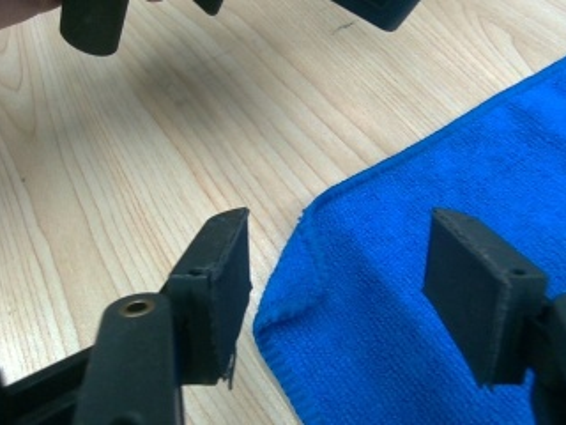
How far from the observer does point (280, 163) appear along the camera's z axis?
0.566ft

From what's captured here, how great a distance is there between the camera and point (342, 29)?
21.4 centimetres

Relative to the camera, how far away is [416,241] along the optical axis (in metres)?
0.145

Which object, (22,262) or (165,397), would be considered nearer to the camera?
(165,397)

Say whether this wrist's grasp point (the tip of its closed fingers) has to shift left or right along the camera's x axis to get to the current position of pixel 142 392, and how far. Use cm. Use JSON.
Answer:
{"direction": "left", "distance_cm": 3.4}

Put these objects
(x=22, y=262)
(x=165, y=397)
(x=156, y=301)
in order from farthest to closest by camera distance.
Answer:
(x=22, y=262), (x=156, y=301), (x=165, y=397)

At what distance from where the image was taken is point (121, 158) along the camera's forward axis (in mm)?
186

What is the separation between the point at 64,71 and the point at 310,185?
0.163 meters

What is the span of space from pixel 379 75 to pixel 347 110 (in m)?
0.029

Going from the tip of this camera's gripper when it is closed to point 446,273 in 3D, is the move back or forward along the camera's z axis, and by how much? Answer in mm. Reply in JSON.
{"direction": "back", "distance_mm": 23}

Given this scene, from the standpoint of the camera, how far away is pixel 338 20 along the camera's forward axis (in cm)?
21.7

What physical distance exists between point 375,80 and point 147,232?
0.130 metres

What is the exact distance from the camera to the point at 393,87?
0.614ft

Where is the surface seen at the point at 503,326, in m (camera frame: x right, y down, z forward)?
(0.041, 0.021, 0.068)

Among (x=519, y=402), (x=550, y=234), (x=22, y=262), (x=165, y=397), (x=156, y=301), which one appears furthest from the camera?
(x=22, y=262)

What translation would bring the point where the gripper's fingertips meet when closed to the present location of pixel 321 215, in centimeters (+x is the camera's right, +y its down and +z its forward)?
(0.0, -0.5, 4.4)

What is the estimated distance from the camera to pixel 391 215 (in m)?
0.152

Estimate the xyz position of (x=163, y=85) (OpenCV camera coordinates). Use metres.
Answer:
(-0.063, -0.067, 0.208)

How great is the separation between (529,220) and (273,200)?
0.102 meters

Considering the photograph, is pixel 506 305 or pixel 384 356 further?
pixel 384 356

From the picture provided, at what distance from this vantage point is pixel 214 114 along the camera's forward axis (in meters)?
0.193

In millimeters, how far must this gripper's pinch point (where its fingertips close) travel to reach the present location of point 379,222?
46

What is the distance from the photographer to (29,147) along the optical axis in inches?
7.79

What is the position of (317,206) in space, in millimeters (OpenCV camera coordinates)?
(14, -3, 156)

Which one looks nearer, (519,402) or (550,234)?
(519,402)

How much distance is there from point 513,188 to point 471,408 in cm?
8.6

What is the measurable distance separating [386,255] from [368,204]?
2.3 centimetres
